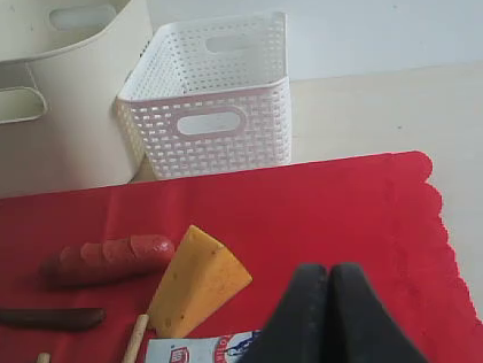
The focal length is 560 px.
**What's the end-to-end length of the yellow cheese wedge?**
0.067 metres

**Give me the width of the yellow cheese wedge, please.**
0.042 metres

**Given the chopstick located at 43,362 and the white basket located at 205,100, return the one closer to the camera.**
The chopstick

